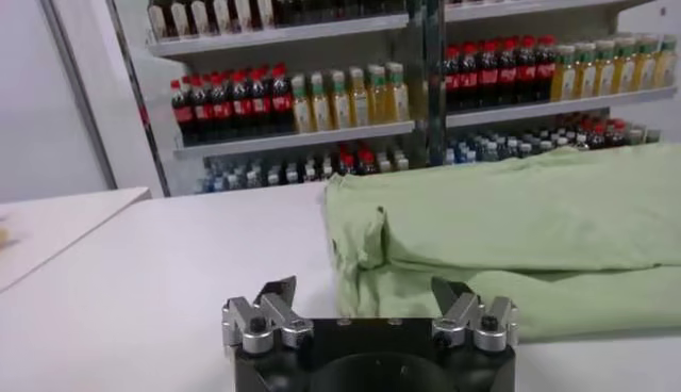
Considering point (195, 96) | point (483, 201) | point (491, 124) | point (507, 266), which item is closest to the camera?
point (507, 266)

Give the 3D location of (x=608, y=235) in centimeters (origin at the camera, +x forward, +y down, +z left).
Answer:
(30.0, 3.0, -23.1)

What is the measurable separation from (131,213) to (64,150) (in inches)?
75.03

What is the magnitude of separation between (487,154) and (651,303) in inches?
47.78

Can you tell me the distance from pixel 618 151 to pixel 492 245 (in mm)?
349

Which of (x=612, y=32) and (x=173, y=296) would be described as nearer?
(x=173, y=296)

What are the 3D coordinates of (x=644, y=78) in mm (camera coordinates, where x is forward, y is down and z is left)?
(1285, -455, -1122)

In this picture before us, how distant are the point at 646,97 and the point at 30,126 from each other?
282.5 centimetres

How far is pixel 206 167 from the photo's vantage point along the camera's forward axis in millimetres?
1628

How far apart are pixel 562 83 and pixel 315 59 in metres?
0.970

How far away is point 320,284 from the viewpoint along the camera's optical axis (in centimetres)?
28.0

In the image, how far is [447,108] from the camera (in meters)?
1.296

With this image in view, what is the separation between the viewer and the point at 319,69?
1.524 meters

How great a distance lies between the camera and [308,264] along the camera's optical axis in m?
0.309

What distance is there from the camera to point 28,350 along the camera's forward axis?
24.3 centimetres

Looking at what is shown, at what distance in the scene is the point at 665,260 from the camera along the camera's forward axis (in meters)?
0.262

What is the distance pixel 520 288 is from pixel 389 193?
0.216 meters

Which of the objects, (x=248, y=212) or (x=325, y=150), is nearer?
(x=248, y=212)

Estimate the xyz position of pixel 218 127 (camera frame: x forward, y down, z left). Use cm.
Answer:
(130.0, -27.5, 45.3)

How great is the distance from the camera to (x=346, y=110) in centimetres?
128.7

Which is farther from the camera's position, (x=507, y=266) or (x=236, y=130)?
(x=236, y=130)

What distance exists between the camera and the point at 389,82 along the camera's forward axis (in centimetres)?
128.9

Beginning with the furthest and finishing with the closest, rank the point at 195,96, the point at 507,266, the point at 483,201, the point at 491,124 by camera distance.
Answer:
the point at 491,124 → the point at 195,96 → the point at 483,201 → the point at 507,266
